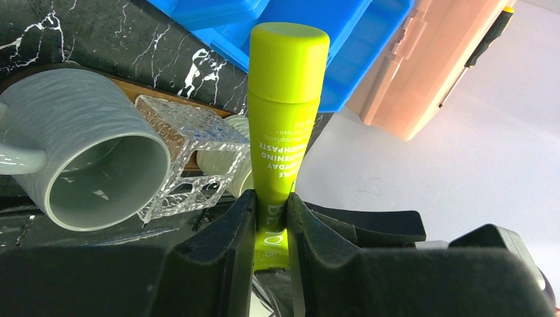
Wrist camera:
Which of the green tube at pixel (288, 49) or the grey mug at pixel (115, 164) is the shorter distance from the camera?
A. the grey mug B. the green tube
B
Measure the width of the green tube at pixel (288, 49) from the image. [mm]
24 mm
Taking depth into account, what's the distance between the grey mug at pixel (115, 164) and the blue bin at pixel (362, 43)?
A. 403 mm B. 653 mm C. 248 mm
A
